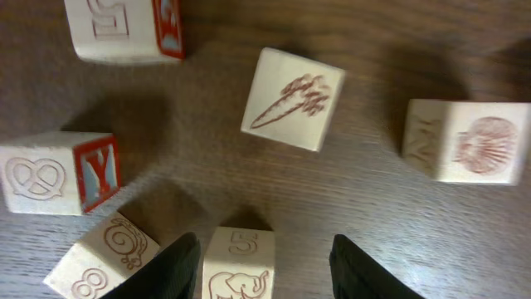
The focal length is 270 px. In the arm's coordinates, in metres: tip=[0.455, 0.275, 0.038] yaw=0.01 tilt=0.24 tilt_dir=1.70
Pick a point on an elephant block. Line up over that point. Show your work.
Elephant block: pixel (238, 266)
Going straight down, the gripper lands at: (265, 200)
Error right in the image: about -0.010 m
Error up in the image: about -0.018 m
Image right, in the arm's axes = (cos(yaw), sin(yaw)) = (cos(0.01), sin(0.01)) = (1.000, 0.010)
Image up, in the arm's axes = (-sin(yaw), cos(yaw)) = (-0.010, 1.000)
Move = error right * image right + error up * image up = -0.010 * (1.000, 0.010) + (-0.018) * (-0.010, 1.000) = (-0.010, -0.018) m
New position = tip + move = (0.455, 0.275) + (-0.010, -0.018) = (0.445, 0.257) m
Length of the move = sqrt((-0.010)^2 + (-0.018)^2) = 0.021 m
Lined up before the move (within 0.02 m)? 0.021 >= 0.02, so no
